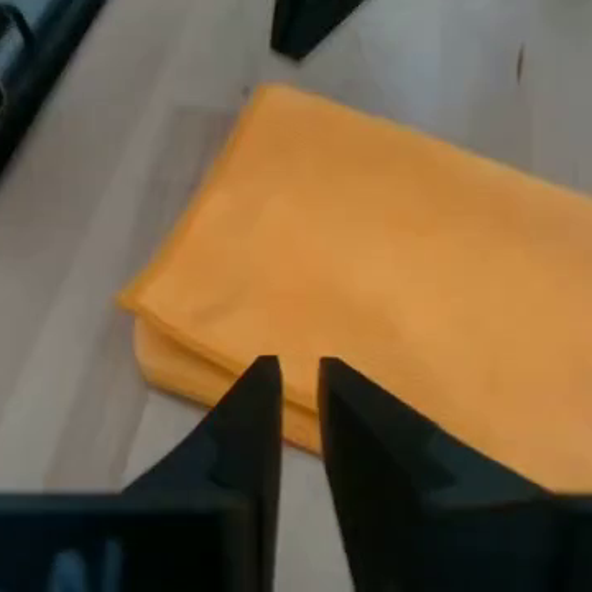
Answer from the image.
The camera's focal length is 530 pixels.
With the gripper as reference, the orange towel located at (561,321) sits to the right.
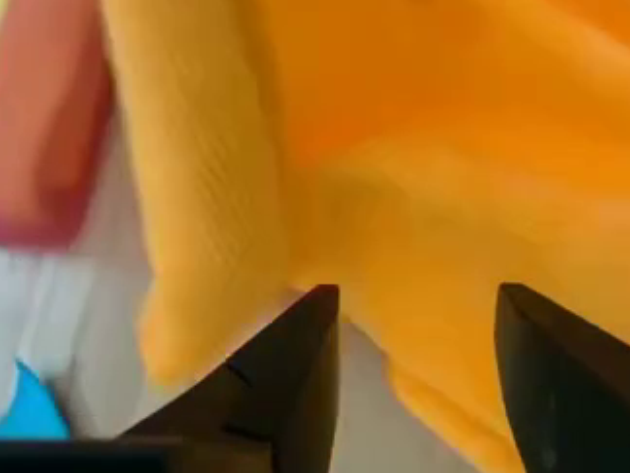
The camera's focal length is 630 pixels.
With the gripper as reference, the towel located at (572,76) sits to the right.
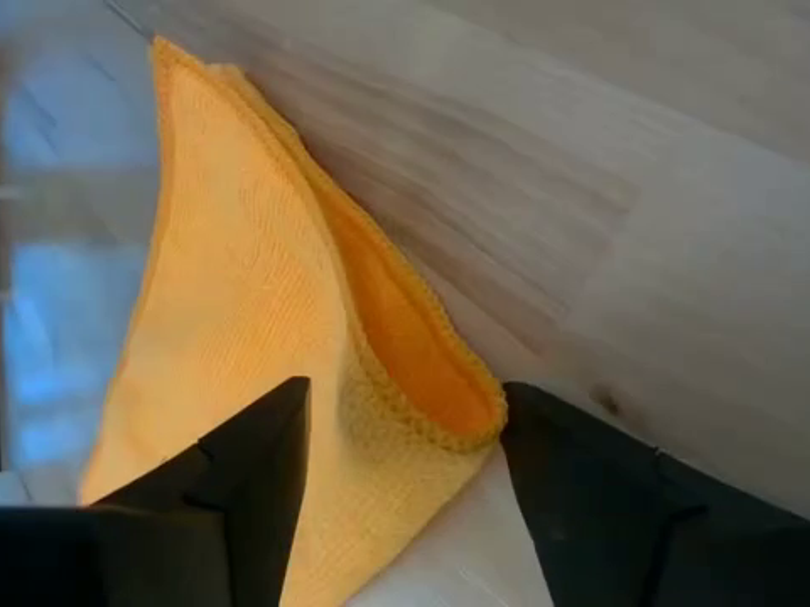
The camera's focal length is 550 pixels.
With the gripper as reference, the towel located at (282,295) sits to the left.
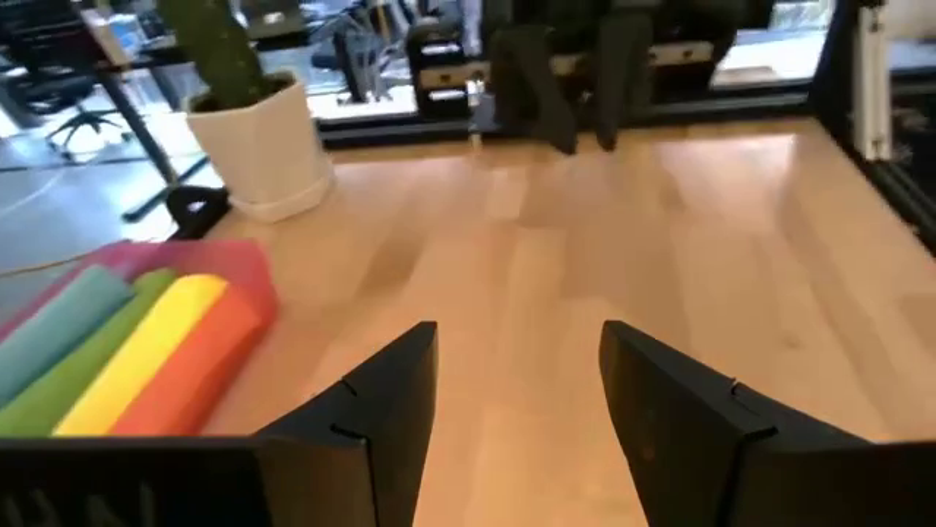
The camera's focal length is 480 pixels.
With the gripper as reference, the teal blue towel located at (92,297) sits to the left.
